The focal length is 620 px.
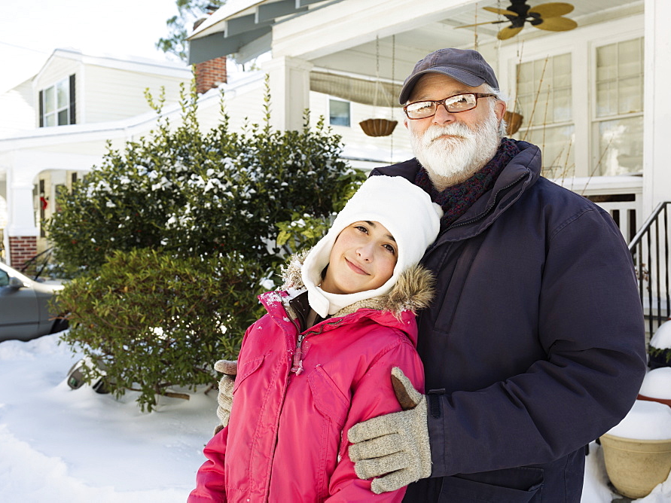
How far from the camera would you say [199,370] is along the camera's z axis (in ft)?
16.1

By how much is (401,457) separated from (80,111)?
18.8 m

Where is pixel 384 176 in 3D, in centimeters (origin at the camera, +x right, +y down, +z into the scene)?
(15, -23, 193)

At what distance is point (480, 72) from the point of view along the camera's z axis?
188cm

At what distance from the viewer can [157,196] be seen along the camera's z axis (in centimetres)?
624

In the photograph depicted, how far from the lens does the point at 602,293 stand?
149 cm

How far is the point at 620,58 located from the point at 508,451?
26.9ft

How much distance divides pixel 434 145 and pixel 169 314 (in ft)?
11.3

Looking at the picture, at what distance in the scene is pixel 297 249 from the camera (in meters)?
5.23

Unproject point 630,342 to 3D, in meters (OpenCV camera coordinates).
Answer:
(0.69, 0.21, 1.47)

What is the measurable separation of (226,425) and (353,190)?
154 inches

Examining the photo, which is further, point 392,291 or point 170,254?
point 170,254

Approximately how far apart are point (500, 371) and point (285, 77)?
693cm

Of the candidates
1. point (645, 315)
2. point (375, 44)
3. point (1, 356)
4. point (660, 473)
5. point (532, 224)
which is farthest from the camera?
point (375, 44)

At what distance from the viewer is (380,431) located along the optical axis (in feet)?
4.85

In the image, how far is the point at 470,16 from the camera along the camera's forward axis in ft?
27.6

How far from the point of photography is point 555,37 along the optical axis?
880cm

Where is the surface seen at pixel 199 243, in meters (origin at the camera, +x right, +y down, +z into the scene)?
(-1.29, -0.07, 5.89)

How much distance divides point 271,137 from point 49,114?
1522 cm

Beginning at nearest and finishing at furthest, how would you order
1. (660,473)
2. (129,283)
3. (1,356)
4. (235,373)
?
(235,373) < (660,473) < (129,283) < (1,356)

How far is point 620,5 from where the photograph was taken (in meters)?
8.12

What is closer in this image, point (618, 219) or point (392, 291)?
point (392, 291)

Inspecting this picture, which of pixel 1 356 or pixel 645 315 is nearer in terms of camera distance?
pixel 645 315
